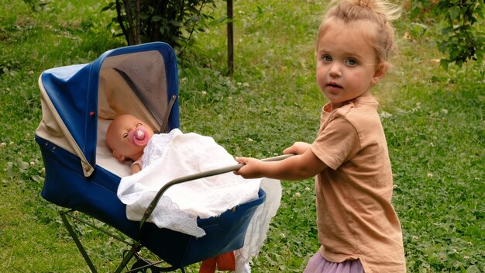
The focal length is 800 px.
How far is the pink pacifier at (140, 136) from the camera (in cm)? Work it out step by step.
Edges: (127, 136), (150, 136)
Actual span ≈ 10.3 cm
Apparent span = 150 − 127 = 23 px
Depth = focal length × actual span / apparent span = 800 × 10.3 / 23 = 358.3 cm
